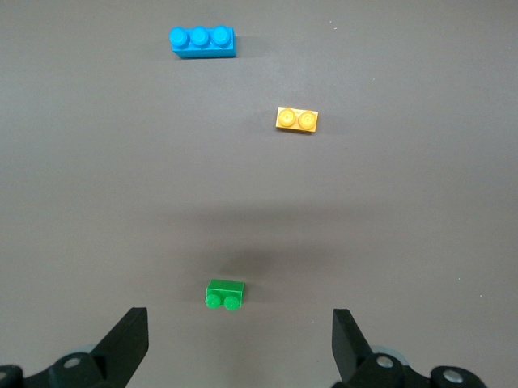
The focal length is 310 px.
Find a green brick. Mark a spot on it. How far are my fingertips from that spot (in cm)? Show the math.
Where the fingertips would meet: at (241, 315), depth ≈ 16.4 cm
Green brick: at (225, 293), depth ≈ 54.6 cm
Ahead = object depth − fingertip depth = 54.6 − 16.4 = 38.2 cm
Right of the fingertips ≈ -5.3 cm
Down from the fingertips ≈ 10.4 cm
Total distance = √(ahead² + right² + down²) = √(38.2² + (-5.3)² + 10.4²) = 39.9 cm
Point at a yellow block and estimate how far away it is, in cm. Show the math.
Location: (292, 119)
Opposite edges: (277, 117), (316, 122)
Apparent size = √((316 − 277)² + (122 − 117)²) = 39 px
True size ≈ 5.9 cm
Distance from the camera = focal length × true size ÷ apparent size = 310 × 5.9 ÷ 39 = 46.9 cm
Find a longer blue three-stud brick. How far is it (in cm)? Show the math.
Location: (198, 42)
Opposite edges: (171, 42), (235, 41)
Apparent size = √((235 − 171)² + (42 − 41)²) = 64 px
True size ≈ 9.5 cm
Distance from the camera = focal length × true size ÷ apparent size = 310 × 9.5 ÷ 64 = 46.0 cm
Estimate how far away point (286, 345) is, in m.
0.601
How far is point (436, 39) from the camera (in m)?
0.493
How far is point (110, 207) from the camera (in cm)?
56.3
